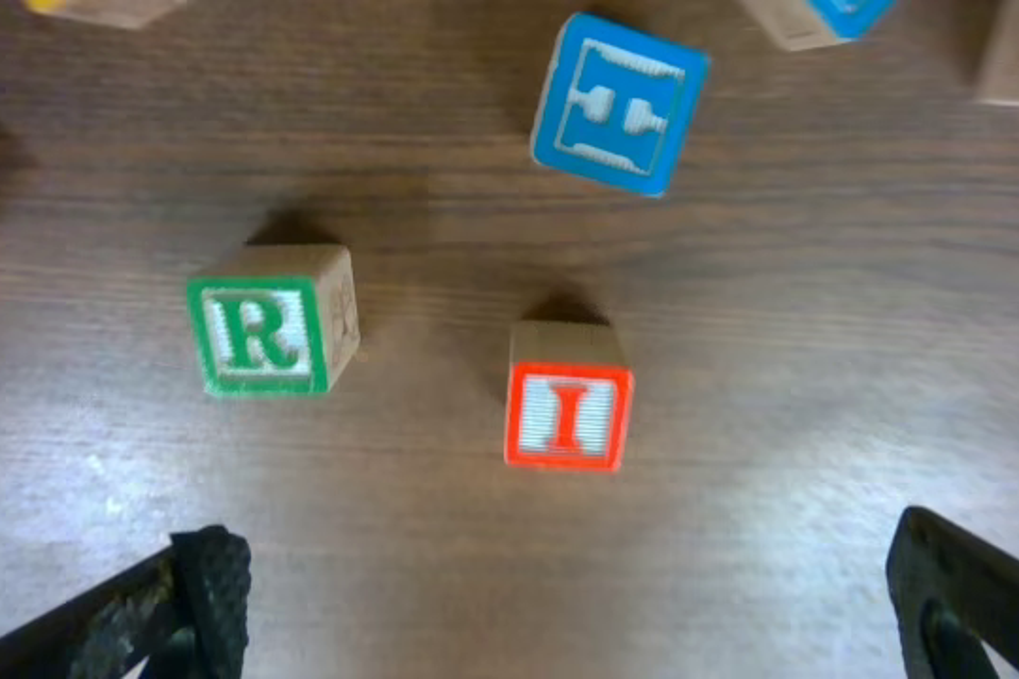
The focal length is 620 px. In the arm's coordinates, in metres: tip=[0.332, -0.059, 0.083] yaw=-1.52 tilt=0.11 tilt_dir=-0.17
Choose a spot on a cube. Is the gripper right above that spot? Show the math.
Cube: at (572, 376)
Spot straight below the gripper: (540, 395)
Offset right in the picture ≈ 0.008 m
Offset up in the picture ≈ 0.005 m
Picture right, in the arm's axes = (cos(yaw), sin(yaw)) = (cos(-1.52), sin(-1.52)) = (0.051, -0.999)
Picture up, in the arm's axes = (-sin(yaw), cos(yaw)) = (0.999, 0.051)
Move = offset right × picture right + offset up × picture up = 0.008 × (0.051, -0.999) + 0.005 × (0.999, 0.051) = (0.005, -0.008) m
Goal = tip + move = (0.332, -0.059) + (0.005, -0.008) = (0.337, -0.067) m
Distance to move = √(0.005² + (-0.008)²) = 0.009 m
Lined up (within 0.02 m)? 0.009 < 0.02, so yes
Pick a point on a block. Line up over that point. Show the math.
Block: at (627, 78)
Spot straight below the gripper: (540, 395)
Offset right in the picture ≈ 0.018 m
Offset up in the picture ≈ 0.072 m
Picture right, in the arm's axes = (cos(yaw), sin(yaw)) = (cos(-1.52), sin(-1.52)) = (0.051, -0.999)
Picture up, in the arm's axes = (-sin(yaw), cos(yaw)) = (0.999, 0.051)
Move = offset right × picture right + offset up × picture up = 0.018 × (0.051, -0.999) + 0.072 × (0.999, 0.051) = (0.073, -0.014) m
Goal = tip + move = (0.332, -0.059) + (0.073, -0.014) = (0.405, -0.073) m
Distance to move = √(0.073² + (-0.014)²) = 0.074 m
Lined up before moving (within 0.02 m)? 0.074 ≥ 0.02, so no
